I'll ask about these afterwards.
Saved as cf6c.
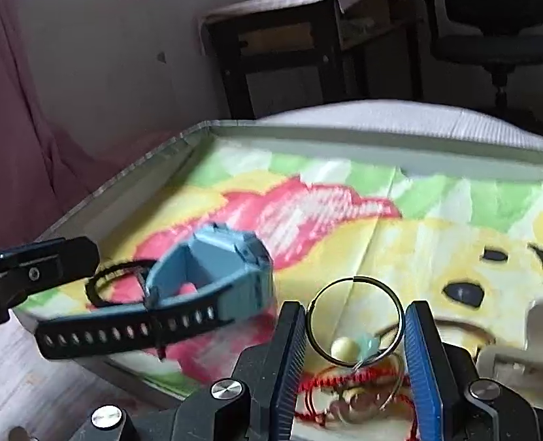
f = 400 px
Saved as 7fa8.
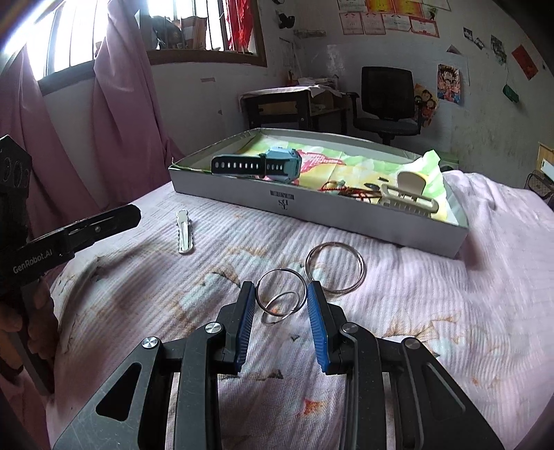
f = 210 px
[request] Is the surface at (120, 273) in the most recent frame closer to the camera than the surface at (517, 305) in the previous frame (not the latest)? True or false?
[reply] True.
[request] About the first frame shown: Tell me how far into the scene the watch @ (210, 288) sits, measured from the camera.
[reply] About 16.2 cm.
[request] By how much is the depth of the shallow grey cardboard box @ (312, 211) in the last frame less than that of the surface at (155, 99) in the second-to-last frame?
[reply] 74.0 cm.
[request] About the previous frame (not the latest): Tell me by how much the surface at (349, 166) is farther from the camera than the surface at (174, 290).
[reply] About 13.1 cm.
